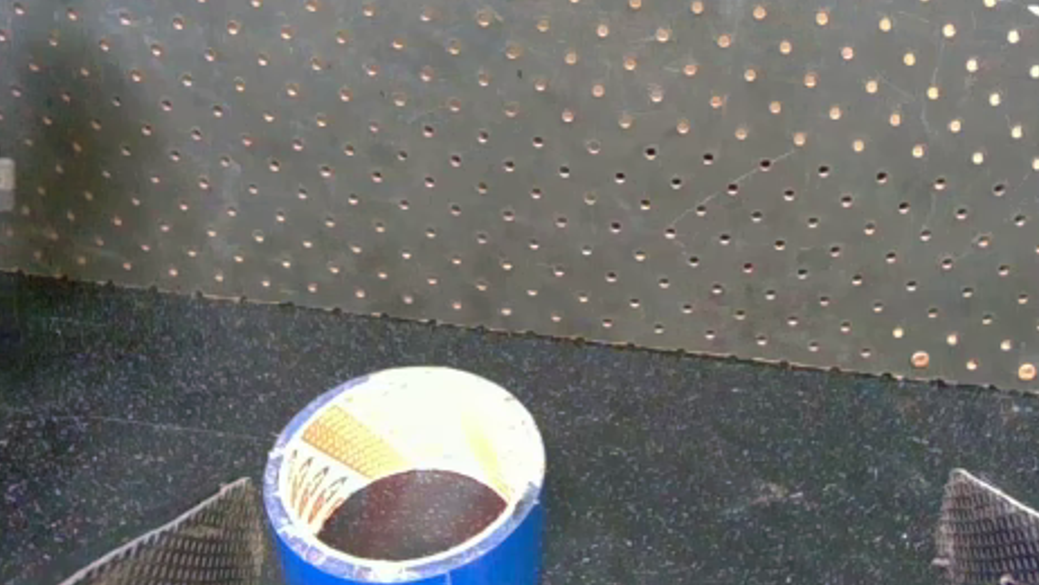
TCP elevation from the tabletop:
15.6 centimeters.
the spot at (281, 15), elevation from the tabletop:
14.8 centimeters.
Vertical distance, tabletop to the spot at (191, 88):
11.1 centimeters.
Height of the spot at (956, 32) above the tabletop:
16.6 centimeters.
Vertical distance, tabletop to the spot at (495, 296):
1.9 centimeters.
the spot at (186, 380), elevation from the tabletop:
0.0 centimeters.
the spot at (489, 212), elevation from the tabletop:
6.5 centimeters.
